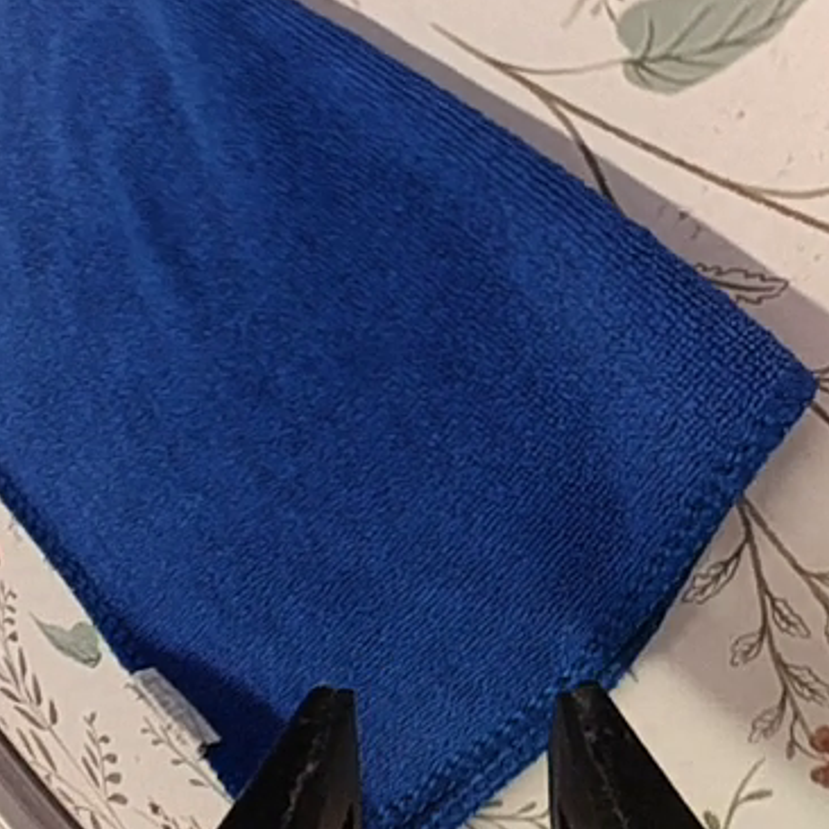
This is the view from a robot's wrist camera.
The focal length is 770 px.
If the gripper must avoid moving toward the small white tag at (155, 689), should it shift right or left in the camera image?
right

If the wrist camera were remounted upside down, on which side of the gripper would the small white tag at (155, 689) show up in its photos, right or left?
right

